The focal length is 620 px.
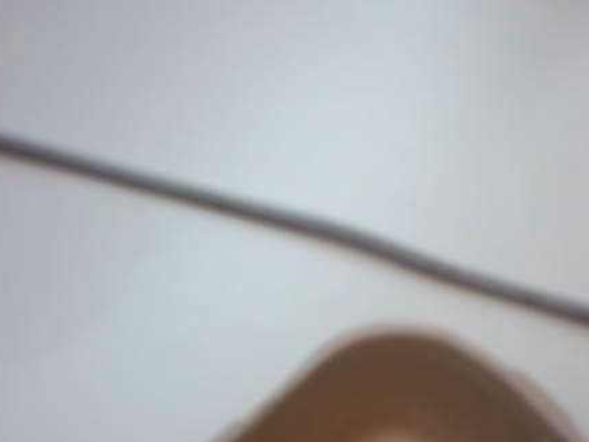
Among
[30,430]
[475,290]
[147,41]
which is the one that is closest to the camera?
[30,430]

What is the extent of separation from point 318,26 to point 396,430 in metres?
0.214

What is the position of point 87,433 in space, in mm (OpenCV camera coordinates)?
(-70, 73, 220)

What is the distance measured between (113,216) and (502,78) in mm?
200

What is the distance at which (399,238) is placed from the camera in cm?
26.0

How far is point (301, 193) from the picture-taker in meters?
0.272

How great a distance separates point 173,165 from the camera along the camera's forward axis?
0.915ft

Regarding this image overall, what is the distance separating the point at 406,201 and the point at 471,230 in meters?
0.031

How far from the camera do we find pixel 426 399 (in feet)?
0.649

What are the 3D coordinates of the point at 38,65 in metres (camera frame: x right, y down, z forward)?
(-0.118, -0.072, 0.307)

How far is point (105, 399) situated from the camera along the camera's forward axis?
22.6 cm

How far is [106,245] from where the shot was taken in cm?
25.8

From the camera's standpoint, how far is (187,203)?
269 mm

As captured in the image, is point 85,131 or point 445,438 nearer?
point 445,438

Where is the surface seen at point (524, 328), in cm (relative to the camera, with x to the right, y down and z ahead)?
(9.2, 4.3, 23.8)

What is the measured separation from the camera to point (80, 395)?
0.744 ft

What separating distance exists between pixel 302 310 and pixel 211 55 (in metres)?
0.144

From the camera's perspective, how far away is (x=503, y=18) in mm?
335

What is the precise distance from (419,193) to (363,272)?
48 mm

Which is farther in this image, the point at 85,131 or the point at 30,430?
the point at 85,131

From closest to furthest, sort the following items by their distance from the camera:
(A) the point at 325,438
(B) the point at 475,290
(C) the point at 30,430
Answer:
(A) the point at 325,438
(C) the point at 30,430
(B) the point at 475,290

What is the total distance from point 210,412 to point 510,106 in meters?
0.202

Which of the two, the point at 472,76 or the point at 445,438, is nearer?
the point at 445,438
